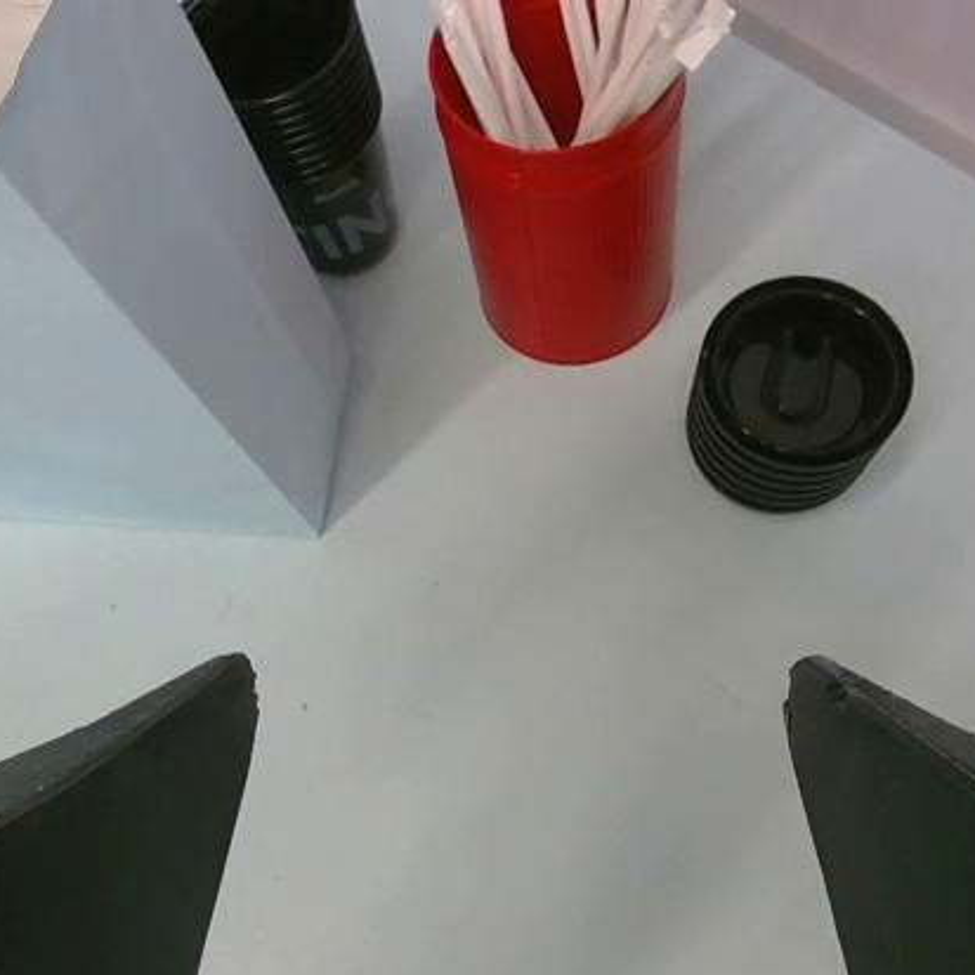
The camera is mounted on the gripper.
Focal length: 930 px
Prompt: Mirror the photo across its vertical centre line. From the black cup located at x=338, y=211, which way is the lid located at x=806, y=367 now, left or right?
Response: Left.

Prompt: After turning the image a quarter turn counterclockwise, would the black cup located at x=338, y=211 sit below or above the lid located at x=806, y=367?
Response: Below.

